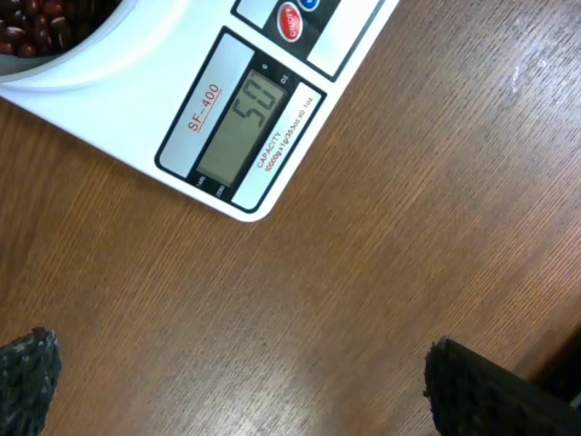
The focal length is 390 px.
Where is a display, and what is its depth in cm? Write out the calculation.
Location: (262, 96)
Edge pixels: (210, 176), (269, 81)
Apparent size = √((269 − 210)² + (176 − 81)²) = 112 px
Real size ≈ 5.1 cm
Depth = focal length × real size / apparent size = 390 × 5.1 / 112 = 17.8 cm
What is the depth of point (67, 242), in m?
0.21
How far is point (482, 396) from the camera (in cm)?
7.6
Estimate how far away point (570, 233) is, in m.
0.23
